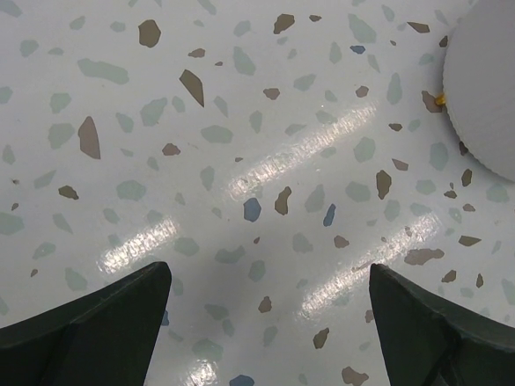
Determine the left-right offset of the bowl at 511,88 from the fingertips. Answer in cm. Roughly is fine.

13 centimeters right

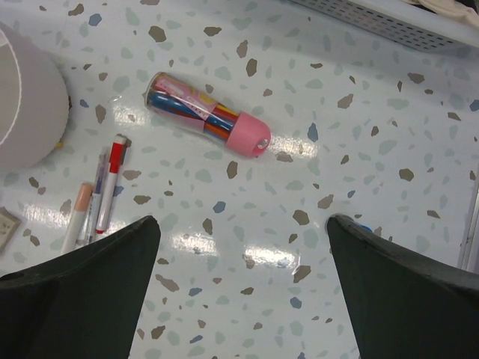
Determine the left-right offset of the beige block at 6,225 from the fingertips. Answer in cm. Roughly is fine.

26 centimeters left

